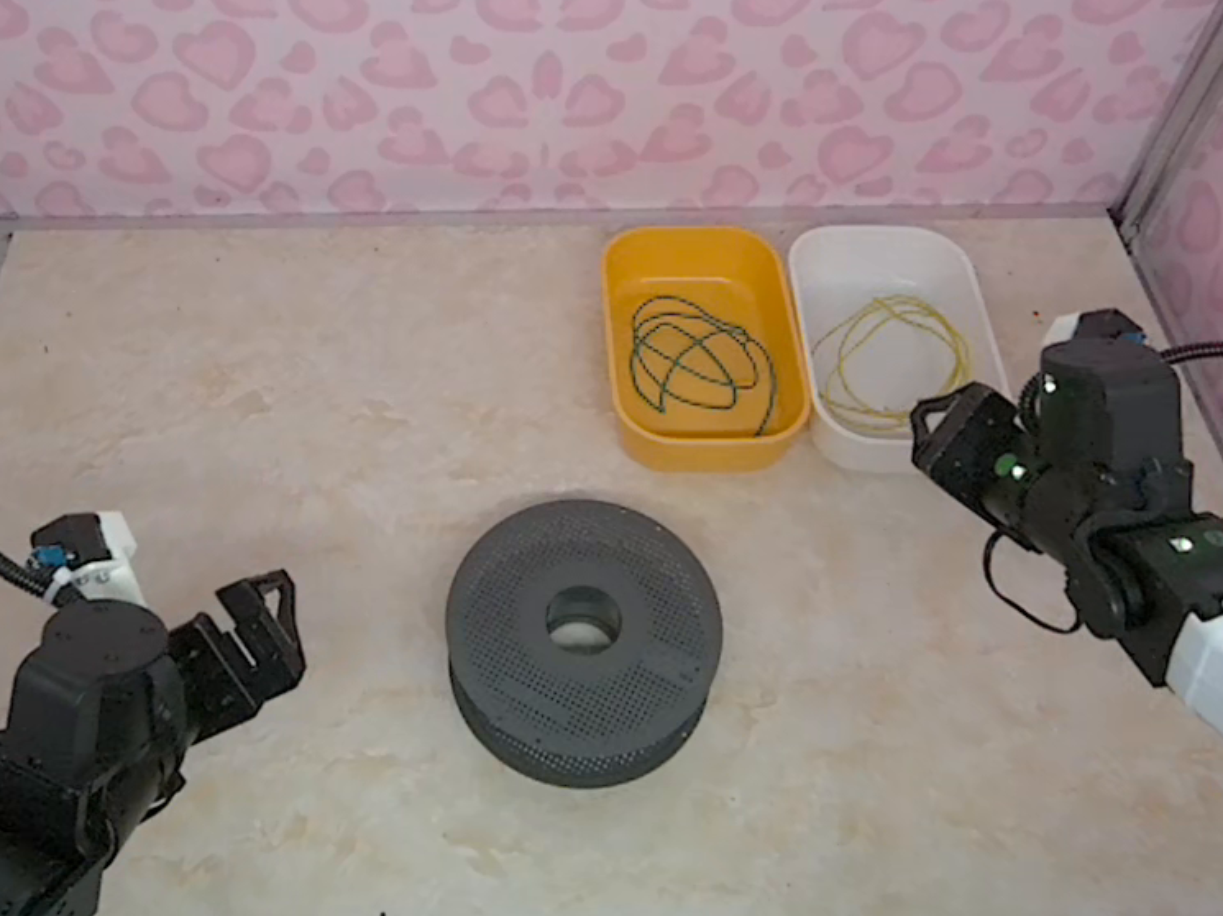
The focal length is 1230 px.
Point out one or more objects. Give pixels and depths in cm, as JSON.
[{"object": "dark grey cable spool", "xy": [608, 718], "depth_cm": 83.7}, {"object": "green cable", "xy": [680, 350], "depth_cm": 111.1}, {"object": "yellow plastic bin", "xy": [708, 330], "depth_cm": 111.9}]
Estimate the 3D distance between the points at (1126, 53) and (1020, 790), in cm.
66.6
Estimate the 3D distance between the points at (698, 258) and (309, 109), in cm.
39.2
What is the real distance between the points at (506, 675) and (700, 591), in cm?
15.9
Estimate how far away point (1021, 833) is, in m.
0.855
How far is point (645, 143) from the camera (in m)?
1.206
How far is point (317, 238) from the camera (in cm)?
122.8
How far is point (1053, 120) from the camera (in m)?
1.189
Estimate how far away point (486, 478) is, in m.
1.044
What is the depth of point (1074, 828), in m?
0.861
